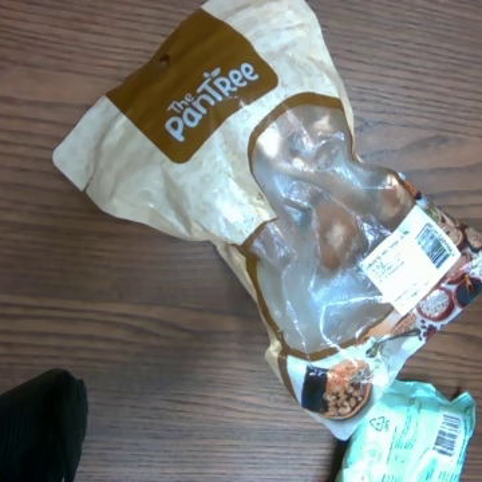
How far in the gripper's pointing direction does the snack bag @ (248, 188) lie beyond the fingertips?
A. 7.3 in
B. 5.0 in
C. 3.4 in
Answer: B
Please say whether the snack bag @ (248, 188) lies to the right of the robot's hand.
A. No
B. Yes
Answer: A
